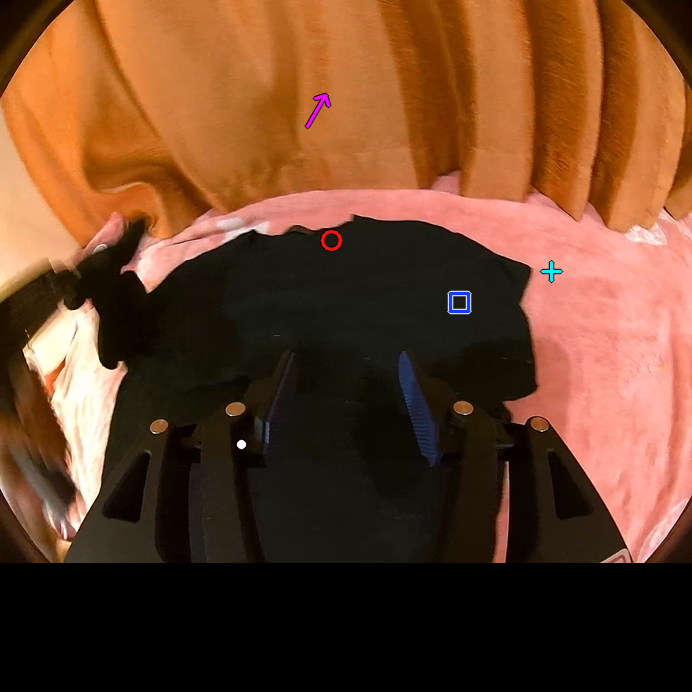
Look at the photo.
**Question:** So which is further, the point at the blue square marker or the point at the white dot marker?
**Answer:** I think the point at the blue square marker.

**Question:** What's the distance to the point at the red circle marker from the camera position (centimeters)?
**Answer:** 28.3cm from the camera.

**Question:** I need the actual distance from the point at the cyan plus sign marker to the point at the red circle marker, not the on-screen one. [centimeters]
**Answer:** They're about 22.8cm apart.

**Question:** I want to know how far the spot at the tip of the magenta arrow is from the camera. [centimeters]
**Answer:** The camera is 21.9cm from the spot at the tip of the magenta arrow.

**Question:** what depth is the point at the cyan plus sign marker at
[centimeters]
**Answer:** About 20.1cm.

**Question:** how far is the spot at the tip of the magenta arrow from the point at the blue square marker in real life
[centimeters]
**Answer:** They're about 23.6cm apart.

